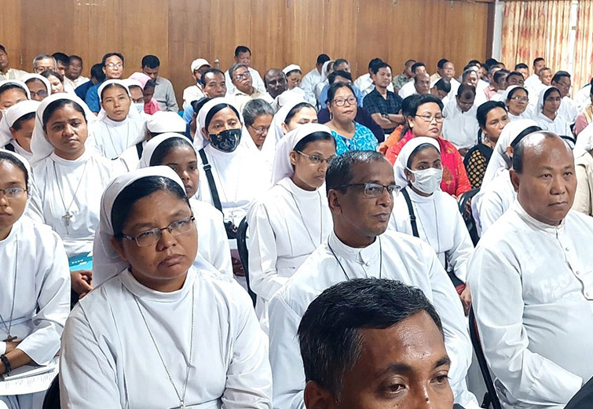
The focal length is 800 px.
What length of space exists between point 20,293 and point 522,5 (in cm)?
1412

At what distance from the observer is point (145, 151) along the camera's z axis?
3.89 meters

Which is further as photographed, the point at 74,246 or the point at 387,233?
the point at 74,246

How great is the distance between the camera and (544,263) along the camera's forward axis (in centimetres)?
295

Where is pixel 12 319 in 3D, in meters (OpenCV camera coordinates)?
(-1.09, 0.44, 3.05)

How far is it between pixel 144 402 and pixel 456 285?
228cm

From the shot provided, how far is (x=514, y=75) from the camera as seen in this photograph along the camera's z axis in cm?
1171

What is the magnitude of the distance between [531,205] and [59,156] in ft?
8.37

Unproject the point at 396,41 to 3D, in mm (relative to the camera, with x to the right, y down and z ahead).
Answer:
(1850, -3025, 14749)

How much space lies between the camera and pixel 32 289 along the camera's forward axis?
3083 mm

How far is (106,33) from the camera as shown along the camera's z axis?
11563mm

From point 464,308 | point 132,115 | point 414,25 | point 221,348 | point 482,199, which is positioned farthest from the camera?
point 414,25

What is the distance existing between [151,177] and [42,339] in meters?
1.00

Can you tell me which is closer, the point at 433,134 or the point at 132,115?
the point at 433,134

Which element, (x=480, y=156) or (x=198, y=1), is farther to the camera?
(x=198, y=1)

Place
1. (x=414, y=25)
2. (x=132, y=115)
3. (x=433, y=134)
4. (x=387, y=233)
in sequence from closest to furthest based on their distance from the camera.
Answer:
(x=387, y=233), (x=433, y=134), (x=132, y=115), (x=414, y=25)

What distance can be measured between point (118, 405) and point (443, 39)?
14127 millimetres

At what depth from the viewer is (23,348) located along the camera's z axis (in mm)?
2927

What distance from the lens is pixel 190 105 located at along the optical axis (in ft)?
28.8

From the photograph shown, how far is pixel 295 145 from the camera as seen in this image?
13.0 feet

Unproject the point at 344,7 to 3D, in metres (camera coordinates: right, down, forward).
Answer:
(0.84, -3.46, 13.93)

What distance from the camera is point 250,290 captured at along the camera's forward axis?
3.96 metres

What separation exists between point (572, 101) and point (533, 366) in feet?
29.3
